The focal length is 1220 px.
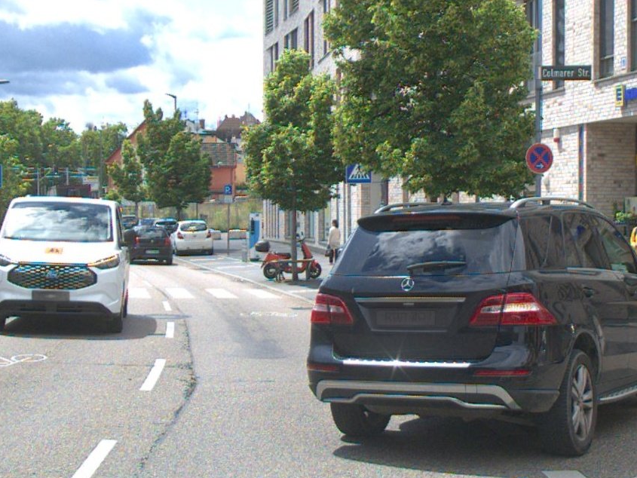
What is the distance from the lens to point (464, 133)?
1779cm

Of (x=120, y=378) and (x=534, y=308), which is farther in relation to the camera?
(x=120, y=378)

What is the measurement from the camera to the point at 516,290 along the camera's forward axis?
7937 millimetres

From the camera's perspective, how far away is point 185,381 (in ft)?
42.1

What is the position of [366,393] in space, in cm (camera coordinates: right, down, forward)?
(33, 100, 821)

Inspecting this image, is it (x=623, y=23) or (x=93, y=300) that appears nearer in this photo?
(x=93, y=300)

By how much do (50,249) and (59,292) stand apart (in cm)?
70

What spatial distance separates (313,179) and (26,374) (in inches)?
877

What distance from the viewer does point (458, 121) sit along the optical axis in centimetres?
1742

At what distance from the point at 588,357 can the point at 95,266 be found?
10321 millimetres

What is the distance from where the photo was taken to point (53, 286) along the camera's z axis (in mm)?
17402

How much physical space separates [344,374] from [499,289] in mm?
1212

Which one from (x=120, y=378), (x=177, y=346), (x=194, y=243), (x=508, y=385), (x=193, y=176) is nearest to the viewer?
(x=508, y=385)

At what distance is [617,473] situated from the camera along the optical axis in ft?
25.9

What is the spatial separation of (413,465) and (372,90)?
12.7 m

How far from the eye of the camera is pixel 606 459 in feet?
27.5

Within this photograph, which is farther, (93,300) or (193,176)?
(193,176)

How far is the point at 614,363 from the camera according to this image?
9.14m

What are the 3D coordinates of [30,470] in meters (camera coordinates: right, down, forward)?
(-1.86, 1.43, 7.89)

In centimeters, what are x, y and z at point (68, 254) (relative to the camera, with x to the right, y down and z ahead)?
(-361, 21, 1758)

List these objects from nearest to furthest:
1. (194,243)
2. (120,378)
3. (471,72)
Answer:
(120,378) < (471,72) < (194,243)

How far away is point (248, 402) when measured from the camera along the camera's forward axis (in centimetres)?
1121

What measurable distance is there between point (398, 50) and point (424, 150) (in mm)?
1562
